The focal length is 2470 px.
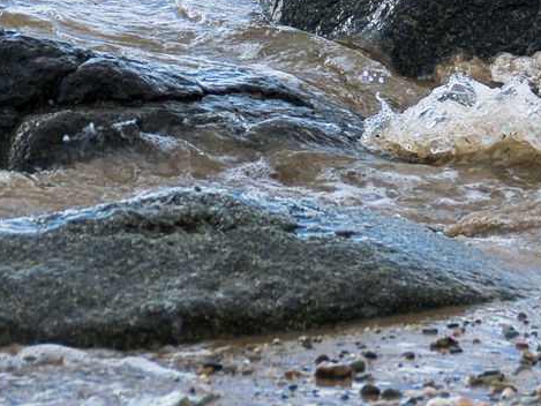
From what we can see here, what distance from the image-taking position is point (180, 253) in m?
6.66

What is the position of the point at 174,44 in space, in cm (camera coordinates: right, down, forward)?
(-47, -78, 1209)

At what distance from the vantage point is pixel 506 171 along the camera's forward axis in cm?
897

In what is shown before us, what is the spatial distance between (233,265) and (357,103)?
414cm

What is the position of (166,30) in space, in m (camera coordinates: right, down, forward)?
(-0.53, -0.88, 12.52)

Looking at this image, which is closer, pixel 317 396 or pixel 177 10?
pixel 317 396

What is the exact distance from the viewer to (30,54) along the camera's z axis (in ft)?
30.4

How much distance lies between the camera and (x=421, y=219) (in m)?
8.14

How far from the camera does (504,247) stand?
7453 mm

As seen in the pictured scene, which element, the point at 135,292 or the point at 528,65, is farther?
the point at 528,65

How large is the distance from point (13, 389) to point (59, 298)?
625 millimetres

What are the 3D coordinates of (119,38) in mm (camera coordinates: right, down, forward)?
(-750, -815, 12237)

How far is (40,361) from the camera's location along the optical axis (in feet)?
19.4

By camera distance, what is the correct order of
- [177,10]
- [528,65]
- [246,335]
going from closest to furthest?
[246,335] → [528,65] → [177,10]

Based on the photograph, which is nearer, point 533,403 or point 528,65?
point 533,403

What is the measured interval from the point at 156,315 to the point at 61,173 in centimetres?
254

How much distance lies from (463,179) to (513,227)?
1041 millimetres

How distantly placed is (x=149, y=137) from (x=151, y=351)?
3019 millimetres

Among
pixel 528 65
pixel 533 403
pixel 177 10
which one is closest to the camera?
pixel 533 403

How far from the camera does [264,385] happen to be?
570 cm

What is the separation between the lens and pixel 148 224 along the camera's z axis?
686 cm

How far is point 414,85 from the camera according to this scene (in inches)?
436

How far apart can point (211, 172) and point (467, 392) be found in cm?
358
